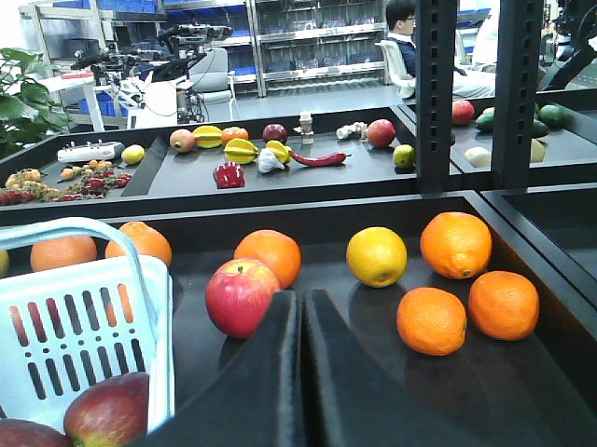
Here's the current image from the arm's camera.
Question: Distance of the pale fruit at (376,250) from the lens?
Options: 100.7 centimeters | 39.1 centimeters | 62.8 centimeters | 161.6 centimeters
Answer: 62.8 centimeters

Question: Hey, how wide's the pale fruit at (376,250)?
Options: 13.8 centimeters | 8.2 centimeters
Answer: 8.2 centimeters

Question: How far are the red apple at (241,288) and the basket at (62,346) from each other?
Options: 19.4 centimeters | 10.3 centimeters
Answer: 19.4 centimeters

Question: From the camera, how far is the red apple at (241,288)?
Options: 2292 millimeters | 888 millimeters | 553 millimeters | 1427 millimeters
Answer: 553 millimeters

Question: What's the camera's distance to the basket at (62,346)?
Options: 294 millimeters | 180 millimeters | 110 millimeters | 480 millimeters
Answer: 480 millimeters

